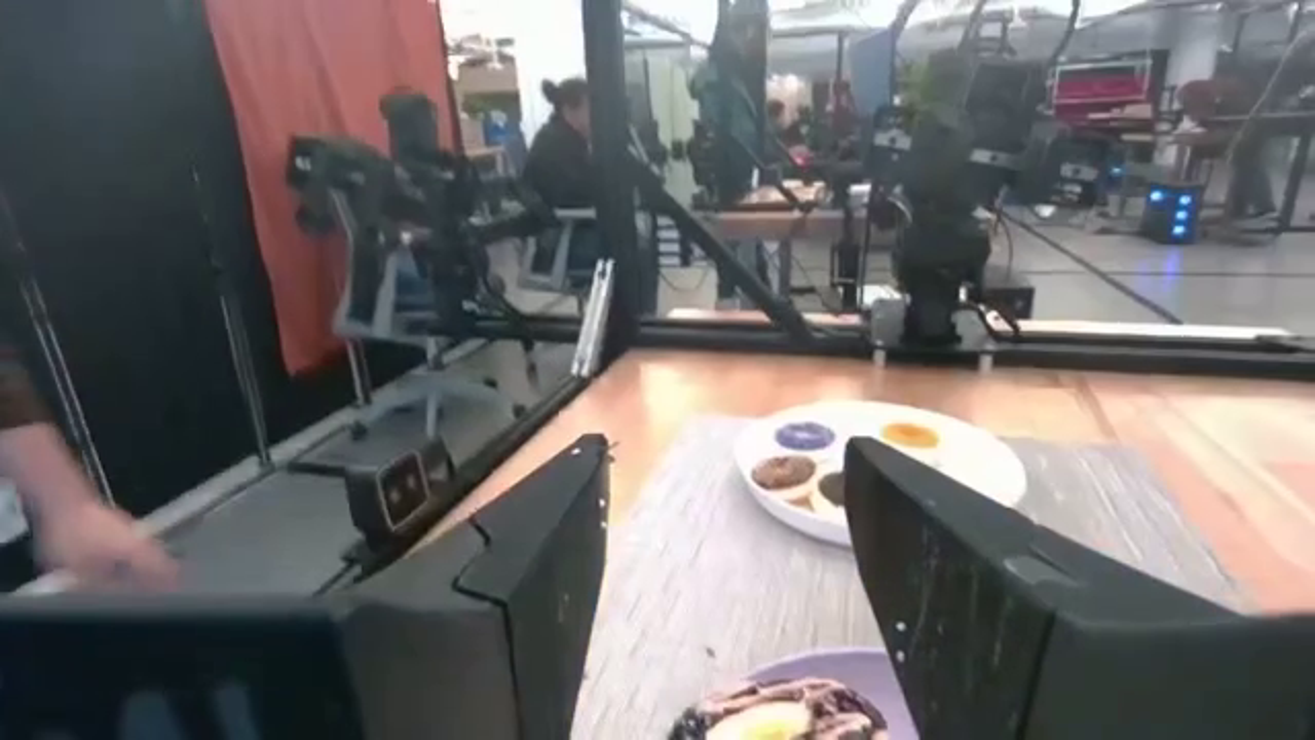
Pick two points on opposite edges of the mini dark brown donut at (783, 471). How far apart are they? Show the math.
Actual size ≈ 4.2 cm
Edges: (753, 473), (812, 473)
Size in pixels = 812 − 753 = 59 px
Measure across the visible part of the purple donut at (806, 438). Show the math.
Actual size ≈ 4.6 cm
Edges: (775, 436), (835, 436)
Size in pixels = 835 − 775 = 60 px
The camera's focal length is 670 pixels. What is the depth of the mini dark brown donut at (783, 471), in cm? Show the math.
Depth = focal length × actual size ÷ size in pixels = 670 × 4.2 ÷ 59 = 47.7 cm
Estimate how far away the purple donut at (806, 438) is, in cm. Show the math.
Depth = focal length × actual size ÷ size in pixels = 670 × 4.6 ÷ 60 = 51.4 cm
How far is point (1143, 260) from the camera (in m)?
4.29
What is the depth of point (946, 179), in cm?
55.9
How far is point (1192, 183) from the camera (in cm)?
444.3
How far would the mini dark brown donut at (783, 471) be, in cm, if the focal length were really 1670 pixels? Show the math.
Depth = focal length × actual size ÷ size in pixels = 1670 × 4.2 ÷ 59 = 118.9 cm
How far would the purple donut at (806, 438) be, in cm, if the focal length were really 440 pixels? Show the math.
Depth = focal length × actual size ÷ size in pixels = 440 × 4.6 ÷ 60 = 33.7 cm
